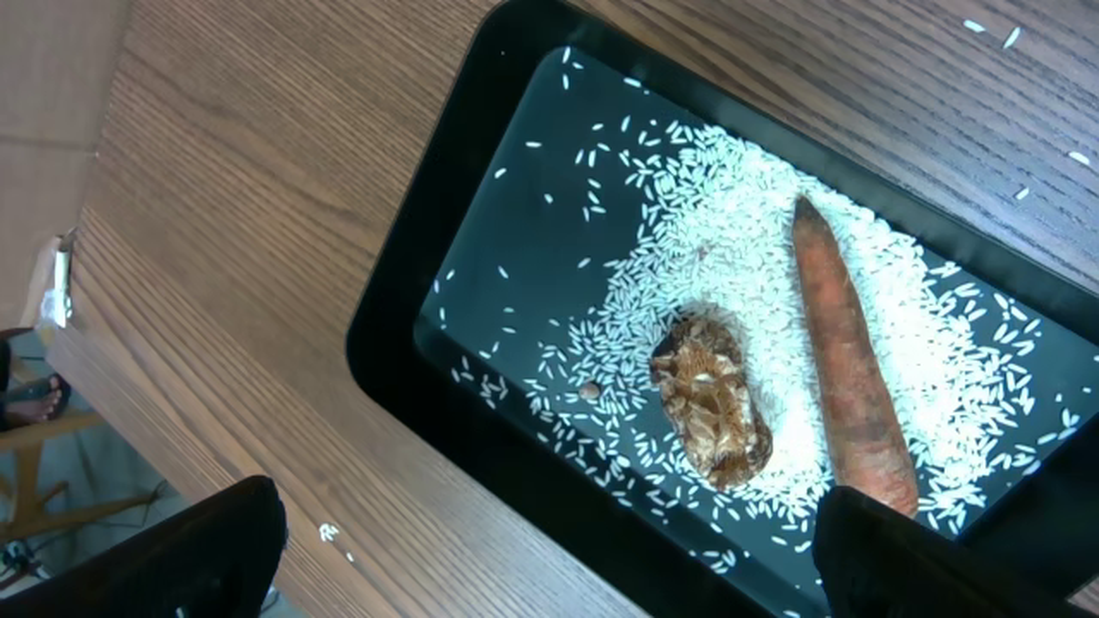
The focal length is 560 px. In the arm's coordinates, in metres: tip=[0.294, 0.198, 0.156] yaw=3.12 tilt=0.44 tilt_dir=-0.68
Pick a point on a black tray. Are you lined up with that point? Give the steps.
Black tray: at (528, 28)
Spot straight below the gripper: (673, 332)
Gap right in the image ~ -0.061 m
Gap up in the image ~ 0.119 m
Image right, in the arm's axes = (cos(yaw), sin(yaw)) = (cos(3.12), sin(3.12)) = (-1.000, 0.022)
Image up, in the arm's axes = (-sin(yaw), cos(yaw)) = (-0.022, -1.000)
Move = gap right * image right + gap up * image up = -0.061 * (-1.000, 0.022) + 0.119 * (-0.022, -1.000) = (0.058, -0.120) m
Goal = tip + move = (0.294, 0.198) + (0.058, -0.120) = (0.352, 0.078) m
Distance to move = sqrt(0.058**2 + (-0.120)**2) = 0.133 m
Lined up (within 0.02 m)? 0.133 >= 0.02, so no
